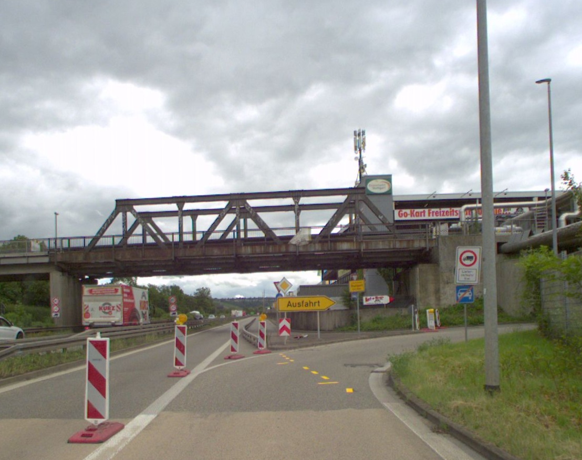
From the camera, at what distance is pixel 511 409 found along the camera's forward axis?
249 inches

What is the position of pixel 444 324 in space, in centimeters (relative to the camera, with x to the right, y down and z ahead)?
(1025, 639, 3498)

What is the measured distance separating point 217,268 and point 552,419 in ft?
126

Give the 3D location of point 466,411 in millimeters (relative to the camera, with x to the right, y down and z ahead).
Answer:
(2281, 2353, 6577)

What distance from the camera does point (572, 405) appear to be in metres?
6.47

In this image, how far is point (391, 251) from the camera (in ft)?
138

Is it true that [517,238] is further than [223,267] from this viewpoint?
No

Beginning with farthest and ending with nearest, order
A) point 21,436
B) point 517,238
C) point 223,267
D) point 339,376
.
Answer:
1. point 223,267
2. point 517,238
3. point 339,376
4. point 21,436

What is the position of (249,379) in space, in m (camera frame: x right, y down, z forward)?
(-1.01, 3.44, 11.53)

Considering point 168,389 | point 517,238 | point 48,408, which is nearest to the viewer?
point 48,408

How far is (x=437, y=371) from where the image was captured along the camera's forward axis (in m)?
10.0

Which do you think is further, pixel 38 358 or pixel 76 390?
pixel 38 358

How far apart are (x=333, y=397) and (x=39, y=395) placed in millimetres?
5612

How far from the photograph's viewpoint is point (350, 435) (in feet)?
20.0

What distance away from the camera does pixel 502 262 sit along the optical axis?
37695mm

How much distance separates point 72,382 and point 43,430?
190 inches

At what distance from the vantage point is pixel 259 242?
40833 mm

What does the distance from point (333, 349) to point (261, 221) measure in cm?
2386

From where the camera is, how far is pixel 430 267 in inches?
1586

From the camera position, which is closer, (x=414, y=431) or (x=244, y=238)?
(x=414, y=431)

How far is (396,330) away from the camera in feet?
97.0

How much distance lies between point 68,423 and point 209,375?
20.3 ft

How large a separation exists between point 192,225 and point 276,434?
145ft
